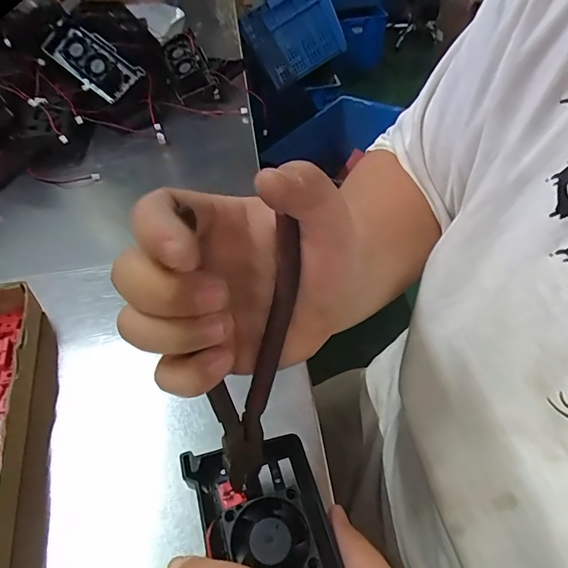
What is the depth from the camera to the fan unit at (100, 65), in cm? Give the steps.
Edge pixels: (51, 30), (128, 90)
Physical span parallel to the image plane ≈ 14.3 cm
Span in the image = √((128 - 51)² + (90 - 30)²) = 98 px
Focal length ≈ 430 px
Distance = focal length · physical span / span in the image = 430 · 14.3 / 98 = 62.7 cm
